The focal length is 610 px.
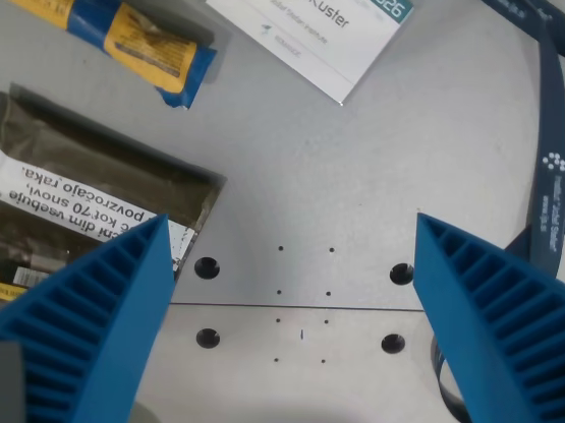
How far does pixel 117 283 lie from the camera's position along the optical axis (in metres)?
0.12

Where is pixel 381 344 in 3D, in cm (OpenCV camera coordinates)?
(7.5, 10.1, 46.4)

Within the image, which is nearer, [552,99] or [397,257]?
[552,99]

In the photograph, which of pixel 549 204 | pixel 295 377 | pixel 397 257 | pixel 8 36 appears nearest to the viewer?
pixel 8 36

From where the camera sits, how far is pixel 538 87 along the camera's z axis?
38.5 centimetres

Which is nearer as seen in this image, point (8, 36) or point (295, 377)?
point (8, 36)

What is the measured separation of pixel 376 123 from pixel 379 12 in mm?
68

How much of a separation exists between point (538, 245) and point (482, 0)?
0.540 feet

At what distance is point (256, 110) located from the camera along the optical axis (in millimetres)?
393

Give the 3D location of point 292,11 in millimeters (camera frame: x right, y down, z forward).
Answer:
(6, -119, 369)

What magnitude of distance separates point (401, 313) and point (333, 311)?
1.98 inches

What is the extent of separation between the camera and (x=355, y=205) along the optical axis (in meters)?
0.42

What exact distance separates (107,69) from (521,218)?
0.948 feet

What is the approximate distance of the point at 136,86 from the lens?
0.39 meters

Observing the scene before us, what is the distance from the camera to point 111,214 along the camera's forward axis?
0.42 m

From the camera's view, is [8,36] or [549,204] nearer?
[8,36]

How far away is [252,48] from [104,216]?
150 mm

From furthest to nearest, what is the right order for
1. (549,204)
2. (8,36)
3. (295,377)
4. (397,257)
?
(295,377)
(397,257)
(549,204)
(8,36)

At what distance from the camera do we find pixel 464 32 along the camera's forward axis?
14.65 inches

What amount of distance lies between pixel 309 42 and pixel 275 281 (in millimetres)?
169

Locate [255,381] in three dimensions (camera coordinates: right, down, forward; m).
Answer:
(-0.021, 0.133, 0.480)

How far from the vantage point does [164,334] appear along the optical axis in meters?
0.46

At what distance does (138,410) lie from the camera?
0.49 metres
